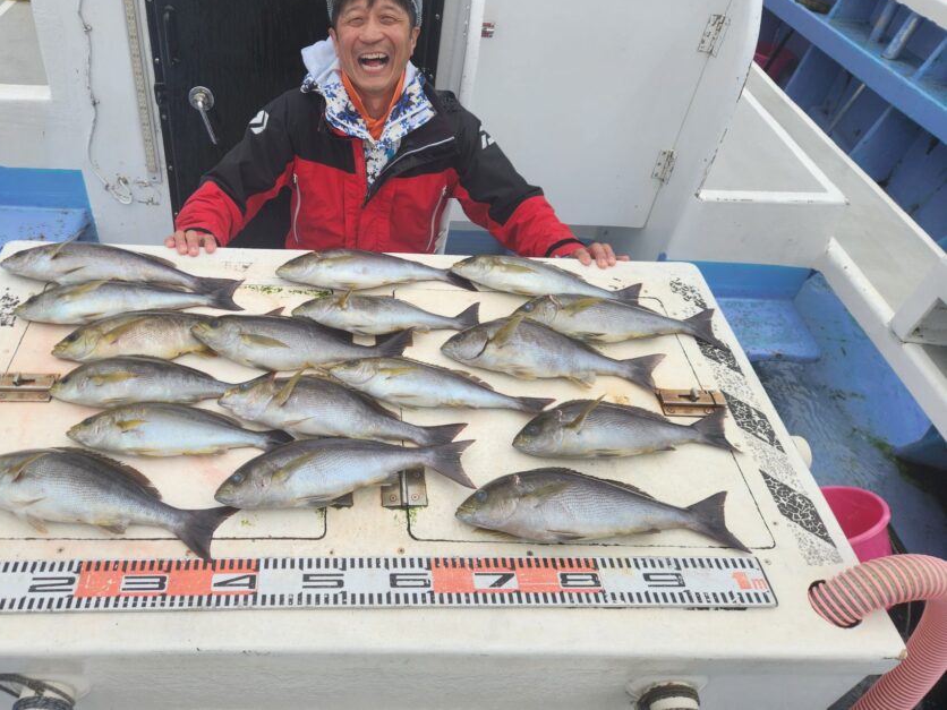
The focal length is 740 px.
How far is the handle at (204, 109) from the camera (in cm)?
183.8
